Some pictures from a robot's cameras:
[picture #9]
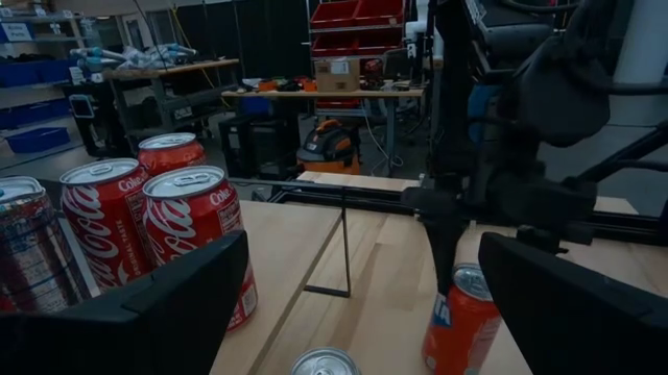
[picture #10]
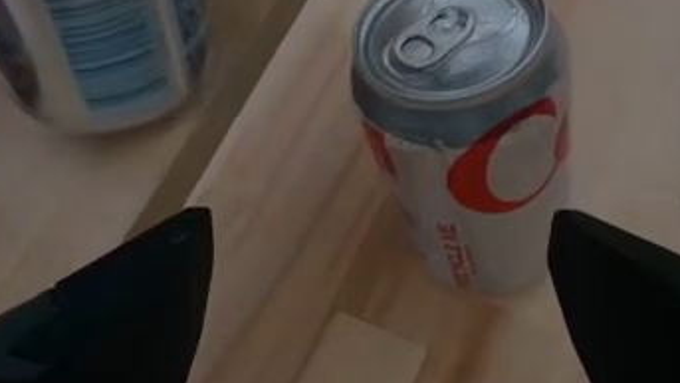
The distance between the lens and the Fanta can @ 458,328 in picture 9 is 34cm.
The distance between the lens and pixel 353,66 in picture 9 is 291cm.
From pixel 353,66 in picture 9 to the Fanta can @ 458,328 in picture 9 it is 284cm.
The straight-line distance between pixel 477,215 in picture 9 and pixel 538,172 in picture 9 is 6cm.
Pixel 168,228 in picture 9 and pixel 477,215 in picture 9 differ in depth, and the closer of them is pixel 168,228 in picture 9.
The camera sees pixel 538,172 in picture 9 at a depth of 29cm.
